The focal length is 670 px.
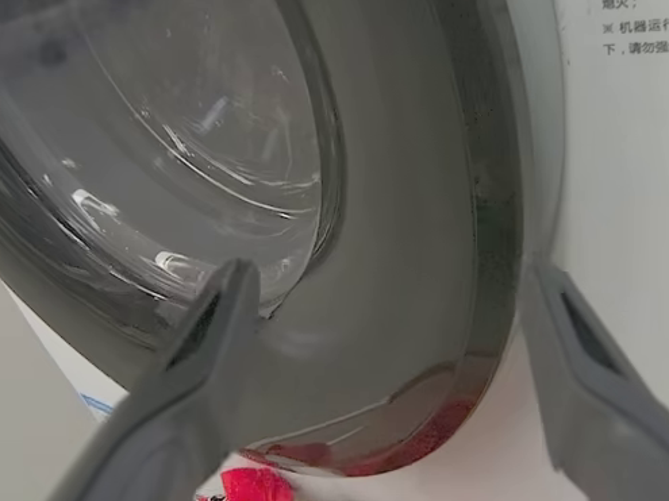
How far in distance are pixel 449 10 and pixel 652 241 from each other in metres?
0.115

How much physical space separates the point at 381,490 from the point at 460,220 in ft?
0.952

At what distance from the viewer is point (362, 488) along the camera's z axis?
1.506ft

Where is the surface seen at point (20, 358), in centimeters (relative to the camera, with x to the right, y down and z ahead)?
(-44.0, 15.1, 97.4)

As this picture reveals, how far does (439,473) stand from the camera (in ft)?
1.304

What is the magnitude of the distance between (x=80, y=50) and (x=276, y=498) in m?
0.339

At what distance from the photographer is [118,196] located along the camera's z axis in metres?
0.456

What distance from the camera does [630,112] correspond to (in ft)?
0.665

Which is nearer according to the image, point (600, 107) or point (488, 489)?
point (600, 107)

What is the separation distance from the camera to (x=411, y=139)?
0.203 meters

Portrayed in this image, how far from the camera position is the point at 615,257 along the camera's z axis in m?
0.238

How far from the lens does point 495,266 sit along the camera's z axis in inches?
8.62

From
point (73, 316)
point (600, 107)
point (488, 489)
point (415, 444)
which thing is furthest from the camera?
point (73, 316)

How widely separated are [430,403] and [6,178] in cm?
33.9

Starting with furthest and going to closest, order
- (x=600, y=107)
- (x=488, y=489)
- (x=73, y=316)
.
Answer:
(x=73, y=316) > (x=488, y=489) > (x=600, y=107)

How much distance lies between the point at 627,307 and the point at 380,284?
0.094m

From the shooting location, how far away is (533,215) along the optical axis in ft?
0.684

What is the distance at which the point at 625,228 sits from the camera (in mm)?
229

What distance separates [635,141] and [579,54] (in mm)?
34

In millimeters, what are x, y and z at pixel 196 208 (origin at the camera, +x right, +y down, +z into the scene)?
(-90, -28, 439)

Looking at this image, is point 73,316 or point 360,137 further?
point 73,316

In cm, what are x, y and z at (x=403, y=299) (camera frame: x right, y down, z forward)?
(2.6, 1.8, 25.2)
